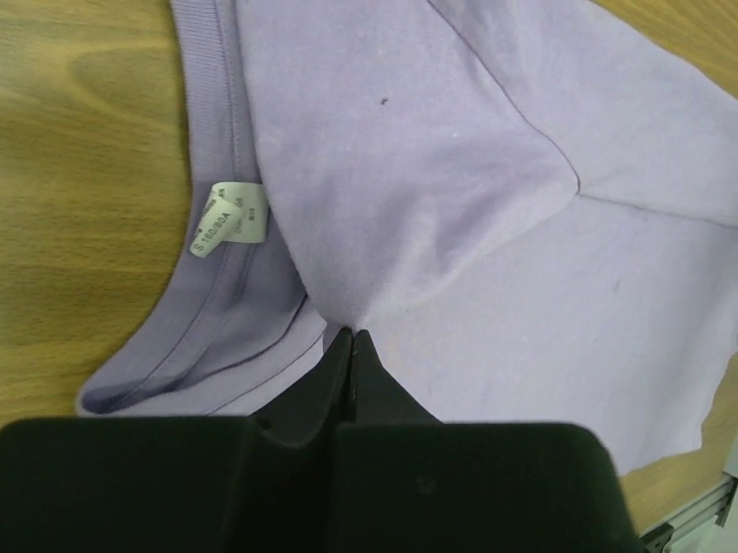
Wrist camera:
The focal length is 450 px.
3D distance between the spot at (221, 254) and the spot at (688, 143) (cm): 37.2
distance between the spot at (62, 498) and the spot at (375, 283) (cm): 16.3
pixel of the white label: (230, 219)
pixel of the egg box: Not in this picture.
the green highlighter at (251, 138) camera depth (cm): Green highlighter not found.
